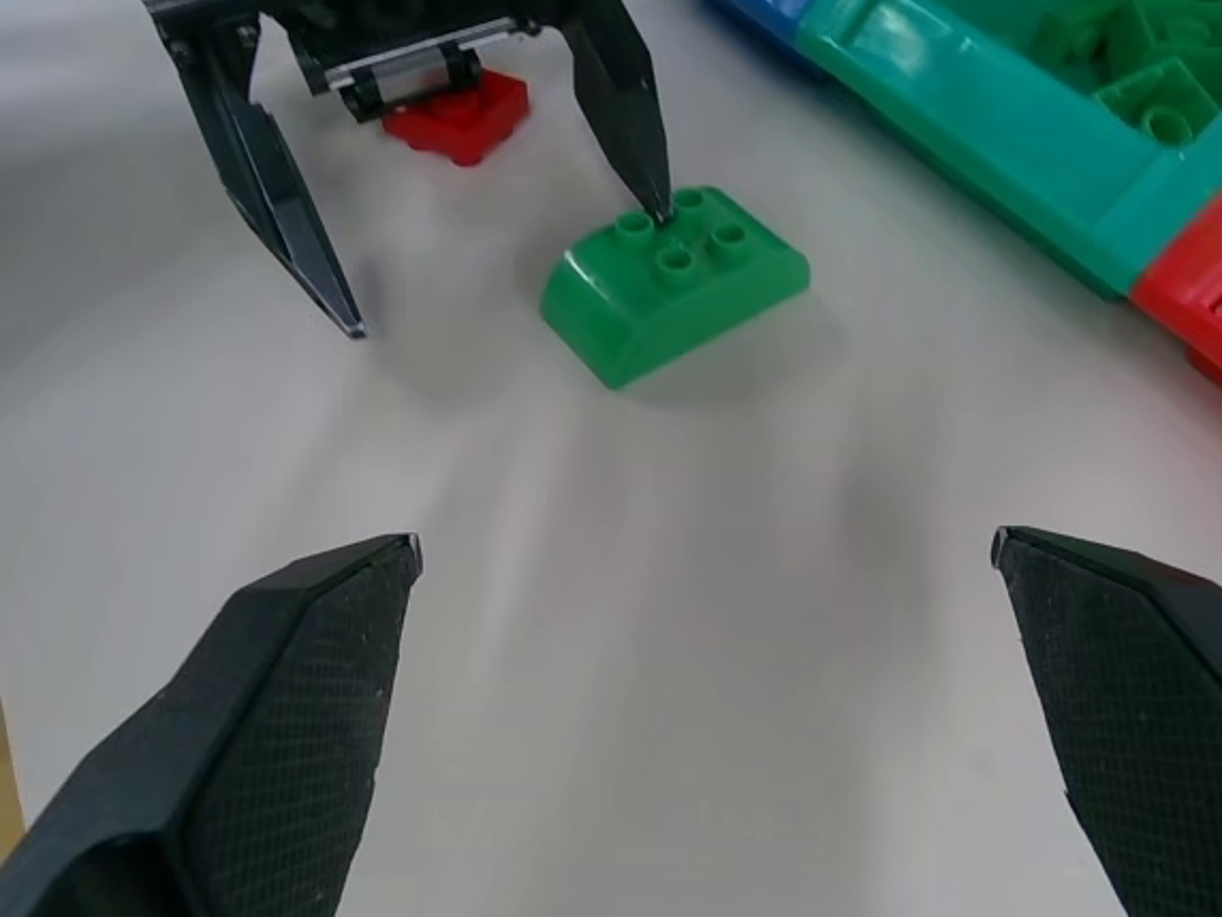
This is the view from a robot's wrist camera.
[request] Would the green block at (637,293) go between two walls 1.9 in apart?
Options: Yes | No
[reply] Yes
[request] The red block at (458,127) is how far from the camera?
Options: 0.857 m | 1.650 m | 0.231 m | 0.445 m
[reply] 0.231 m
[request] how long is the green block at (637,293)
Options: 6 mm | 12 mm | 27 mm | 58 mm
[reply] 58 mm
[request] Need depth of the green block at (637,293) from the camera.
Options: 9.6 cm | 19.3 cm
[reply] 19.3 cm
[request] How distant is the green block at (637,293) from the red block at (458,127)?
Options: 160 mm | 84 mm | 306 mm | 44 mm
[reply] 84 mm
